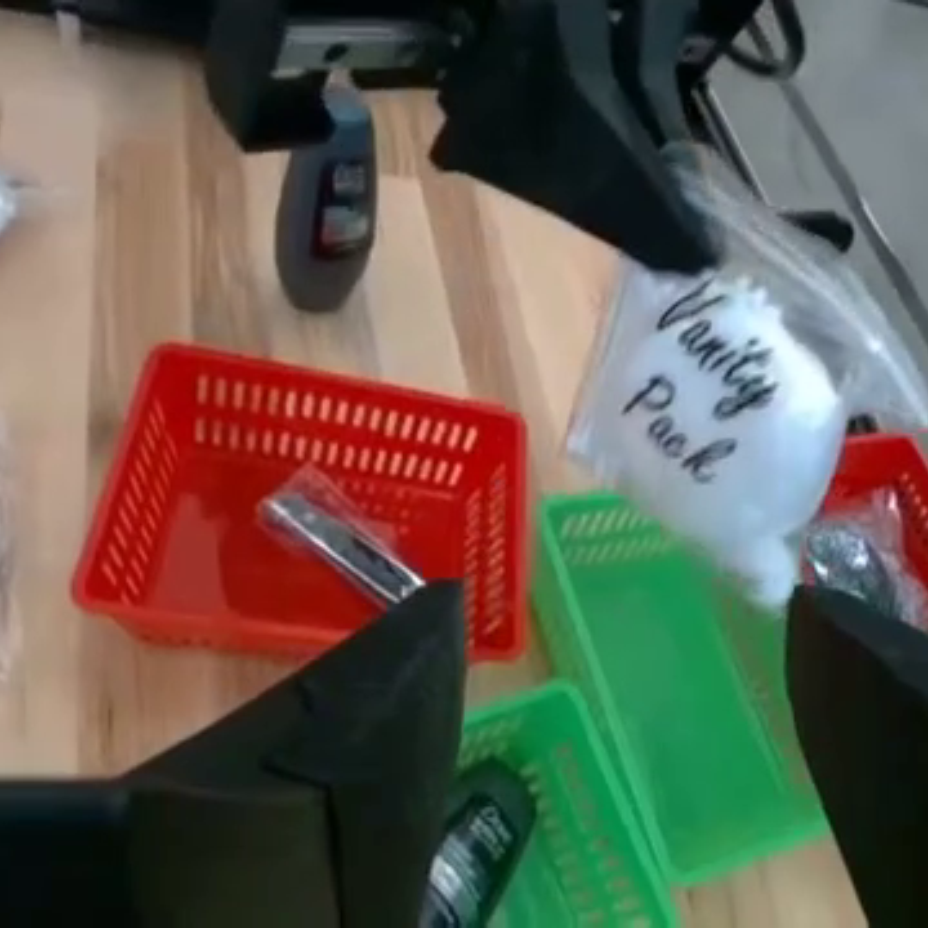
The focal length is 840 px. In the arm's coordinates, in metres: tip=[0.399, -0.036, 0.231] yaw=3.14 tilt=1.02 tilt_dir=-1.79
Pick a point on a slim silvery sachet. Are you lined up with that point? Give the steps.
Slim silvery sachet: pixel (333, 540)
Where the gripper would land if lowered straight down: (355, 897)
Offset right in the image ~ -0.028 m
Offset up in the image ~ 0.133 m
Image right, in the arm's axes = (cos(yaw), sin(yaw)) = (cos(3.14), sin(3.14)) = (-1.000, 0.002)
Image up, in the arm's axes = (-sin(yaw), cos(yaw)) = (-0.002, -1.000)
Move = offset right * image right + offset up * image up = -0.028 * (-1.000, 0.002) + 0.133 * (-0.002, -1.000) = (0.028, -0.133) m
New position = tip + move = (0.399, -0.036) + (0.028, -0.133) = (0.427, -0.169) m
Distance to move = sqrt(0.028**2 + (-0.133)**2) = 0.136 m
Lined up (within 0.02 m)? 0.136 >= 0.02, so no
